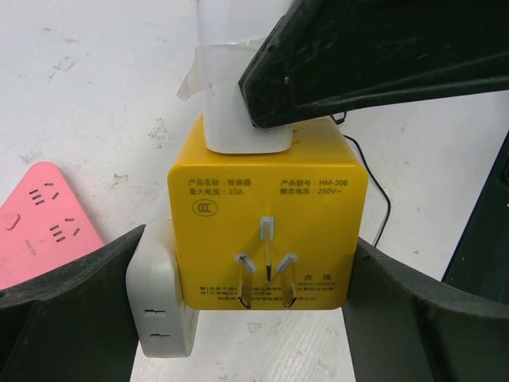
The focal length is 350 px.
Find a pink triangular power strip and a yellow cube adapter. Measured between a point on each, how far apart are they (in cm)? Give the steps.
Pink triangular power strip: pixel (37, 235), depth ≈ 30.6 cm
Yellow cube adapter: pixel (267, 207), depth ≈ 10.0 cm
Difference in the image plane ≈ 20.3 cm
Depth difference = 30.6 - 10.0 = 20.6 cm
Straight-line distance = sqrt(difference in the image plane^2 + depth difference^2) = sqrt(20.3^2 + 20.6^2) = 28.9 cm
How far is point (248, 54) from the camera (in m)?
0.087
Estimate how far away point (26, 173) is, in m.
0.325
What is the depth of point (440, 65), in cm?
8.2
